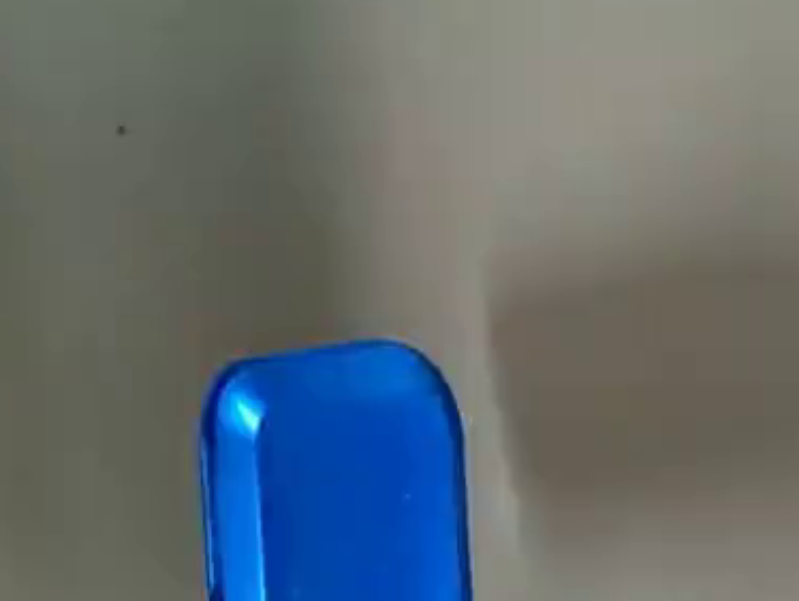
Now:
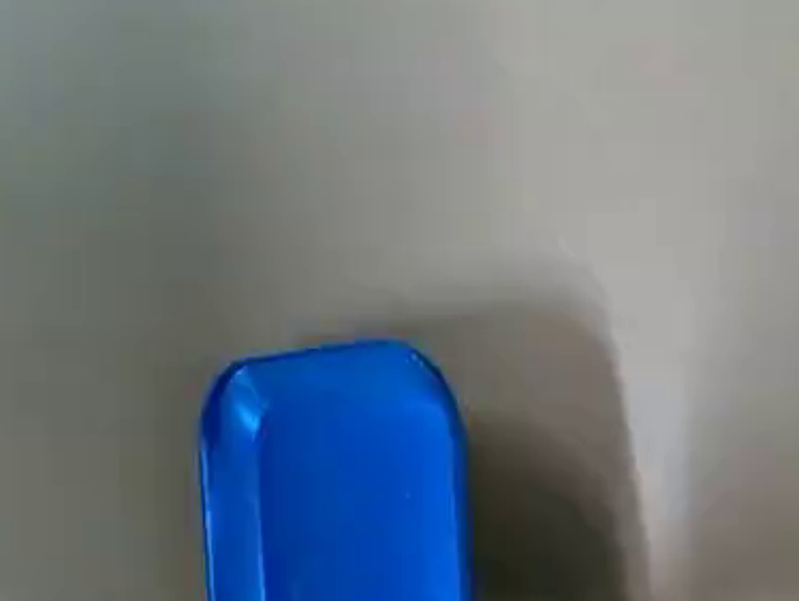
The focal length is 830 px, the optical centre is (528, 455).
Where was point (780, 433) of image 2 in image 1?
[740, 417]
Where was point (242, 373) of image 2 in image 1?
moved
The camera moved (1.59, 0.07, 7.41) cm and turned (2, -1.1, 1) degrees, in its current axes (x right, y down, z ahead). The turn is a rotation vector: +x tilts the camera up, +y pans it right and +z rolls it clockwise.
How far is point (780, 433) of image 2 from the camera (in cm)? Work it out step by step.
In image 1: (740, 417)
Lens distortion: small
Corrected for the turn = (740, 417) rotated by (-2, 1.1, -1) degrees = (756, 442)
Shift in x = 756 - 780 = -24 px
Pixels from centre = 756 - 528 = 228 px
Depth = (focal length * move right - pixels from centre * move ahead) / shift = (830 * 1.59 - 228 * 7.41) / (-24) = (1319.7 - 1689.48) / (-24) = -369.78 / (-24) = 15.4 cm
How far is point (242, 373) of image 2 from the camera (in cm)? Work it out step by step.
In image 1: it moved, so can't triangulate
Estimated depth: about 17.1 cm
